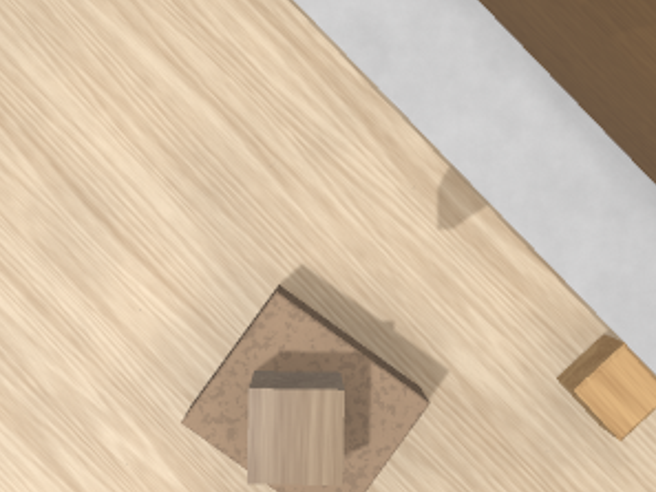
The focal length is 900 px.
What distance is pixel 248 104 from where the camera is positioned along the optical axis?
36.9 centimetres

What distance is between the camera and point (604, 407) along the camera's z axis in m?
0.351

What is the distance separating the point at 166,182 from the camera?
0.370m

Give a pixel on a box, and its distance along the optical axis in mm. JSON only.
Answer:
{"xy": [312, 351], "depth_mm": 341}

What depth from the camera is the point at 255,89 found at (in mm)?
369

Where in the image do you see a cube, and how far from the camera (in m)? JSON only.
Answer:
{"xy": [294, 429], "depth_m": 0.309}

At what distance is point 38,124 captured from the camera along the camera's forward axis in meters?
0.367

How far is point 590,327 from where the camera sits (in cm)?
37.7

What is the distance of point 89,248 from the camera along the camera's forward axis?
37.0cm
